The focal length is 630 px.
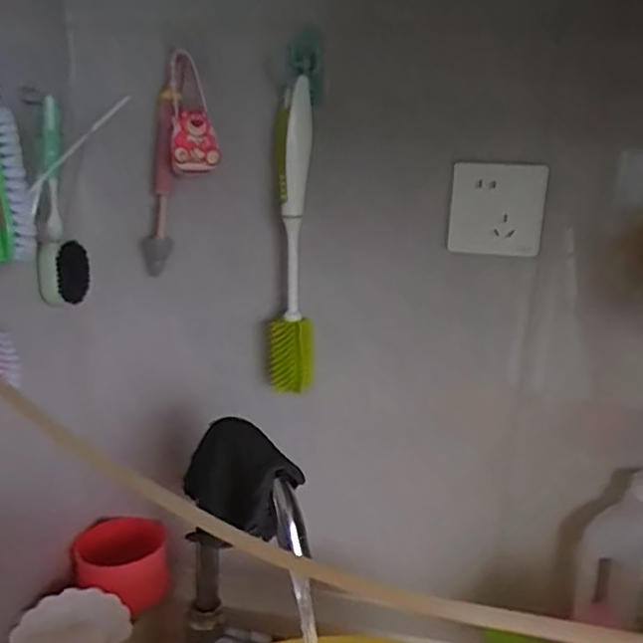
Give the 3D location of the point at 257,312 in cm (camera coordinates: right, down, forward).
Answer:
(-7.5, -1.1, 73.7)

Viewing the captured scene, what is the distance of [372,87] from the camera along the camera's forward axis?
0.612 metres

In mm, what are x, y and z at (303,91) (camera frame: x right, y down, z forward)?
(-18, -223, 609)

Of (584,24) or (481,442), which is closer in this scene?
(584,24)

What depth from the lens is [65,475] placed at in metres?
0.674

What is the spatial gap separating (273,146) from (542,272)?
0.297 m

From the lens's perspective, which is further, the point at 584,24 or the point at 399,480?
the point at 399,480

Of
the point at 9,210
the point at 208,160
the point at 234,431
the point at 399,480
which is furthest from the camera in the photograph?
the point at 399,480

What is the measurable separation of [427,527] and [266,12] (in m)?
0.565

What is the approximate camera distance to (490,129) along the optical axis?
0.644m

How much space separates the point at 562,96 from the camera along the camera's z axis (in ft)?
2.065

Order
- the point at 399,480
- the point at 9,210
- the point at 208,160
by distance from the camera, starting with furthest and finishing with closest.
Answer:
the point at 399,480 → the point at 208,160 → the point at 9,210

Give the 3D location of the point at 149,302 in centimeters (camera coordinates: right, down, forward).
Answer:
(-18.7, -2.1, 68.4)

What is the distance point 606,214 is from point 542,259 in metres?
0.071

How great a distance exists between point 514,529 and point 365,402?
214mm

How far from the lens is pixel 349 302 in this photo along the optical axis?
69.2 centimetres

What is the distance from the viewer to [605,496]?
2.119 feet

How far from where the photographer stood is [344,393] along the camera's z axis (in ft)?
2.391

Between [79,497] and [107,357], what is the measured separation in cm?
16.0

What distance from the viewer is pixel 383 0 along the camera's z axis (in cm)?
57.6

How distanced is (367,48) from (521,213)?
21.6 cm

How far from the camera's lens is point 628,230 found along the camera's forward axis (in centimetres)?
60.8

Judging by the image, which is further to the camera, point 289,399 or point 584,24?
point 289,399
